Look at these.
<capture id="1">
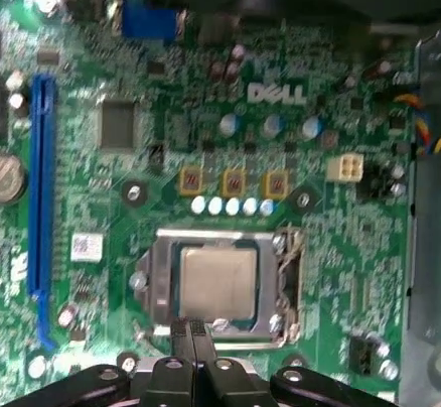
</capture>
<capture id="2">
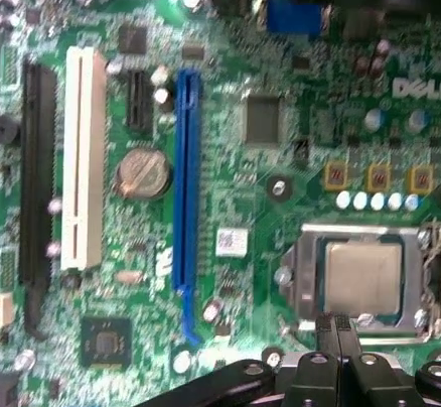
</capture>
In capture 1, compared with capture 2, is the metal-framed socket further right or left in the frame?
left
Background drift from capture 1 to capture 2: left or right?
right
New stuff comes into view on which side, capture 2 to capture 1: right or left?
right
